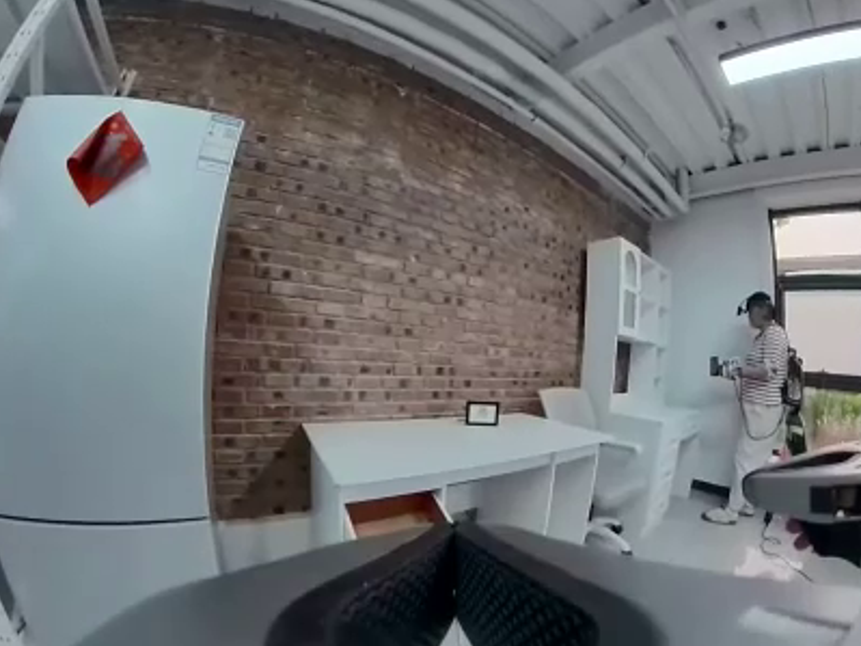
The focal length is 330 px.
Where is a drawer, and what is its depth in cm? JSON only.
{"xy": [406, 510], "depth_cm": 98.9}
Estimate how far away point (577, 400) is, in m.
2.009
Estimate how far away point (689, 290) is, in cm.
270.3
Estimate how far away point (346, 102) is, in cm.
119.4
